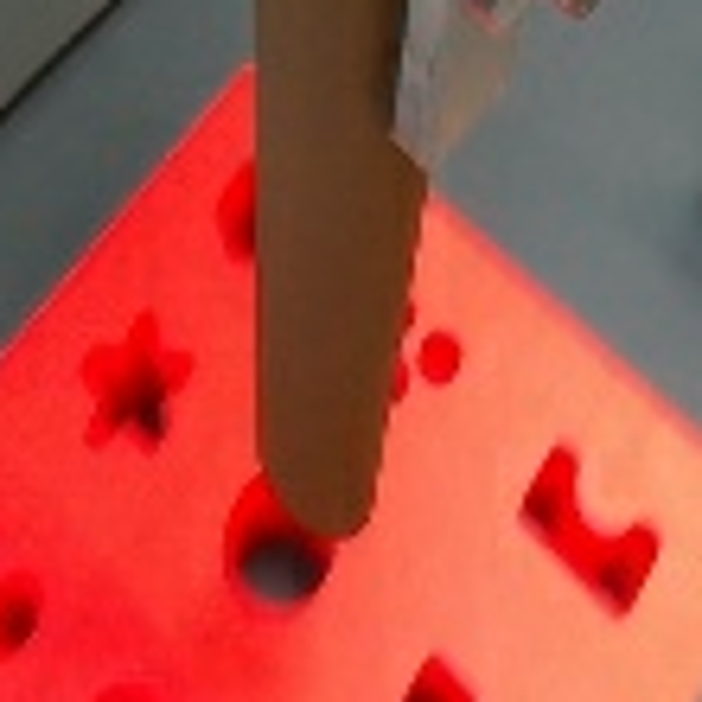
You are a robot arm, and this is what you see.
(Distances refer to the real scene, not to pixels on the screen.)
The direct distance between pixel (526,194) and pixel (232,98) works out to 137mm.
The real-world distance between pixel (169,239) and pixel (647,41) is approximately 248mm.
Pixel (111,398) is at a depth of 359mm.
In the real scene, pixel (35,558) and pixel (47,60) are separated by 195mm, point to point.
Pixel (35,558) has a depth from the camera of 324mm.
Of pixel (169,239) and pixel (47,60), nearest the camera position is pixel (169,239).
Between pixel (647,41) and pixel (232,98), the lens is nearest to pixel (232,98).
